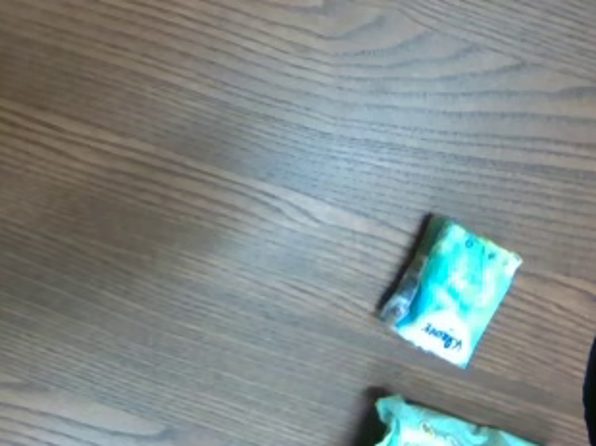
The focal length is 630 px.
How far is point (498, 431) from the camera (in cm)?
37.0
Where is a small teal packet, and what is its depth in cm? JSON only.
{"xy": [454, 285], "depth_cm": 35.4}
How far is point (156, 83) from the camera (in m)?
0.39
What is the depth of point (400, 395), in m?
0.39
